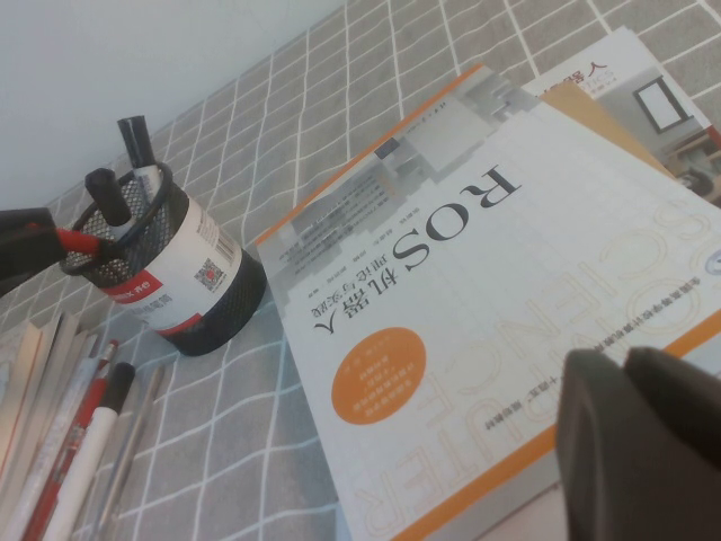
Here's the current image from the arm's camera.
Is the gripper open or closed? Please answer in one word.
Open

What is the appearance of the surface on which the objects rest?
Grey with a light grid pattern

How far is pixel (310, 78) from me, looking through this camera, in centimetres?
65.4

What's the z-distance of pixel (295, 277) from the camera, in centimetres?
39.5

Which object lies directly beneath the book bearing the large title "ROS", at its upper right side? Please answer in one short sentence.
Another book with a partly visible cover lies beneath it.

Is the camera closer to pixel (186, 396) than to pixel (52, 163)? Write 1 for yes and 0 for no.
1

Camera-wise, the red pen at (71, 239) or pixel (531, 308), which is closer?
pixel (531, 308)

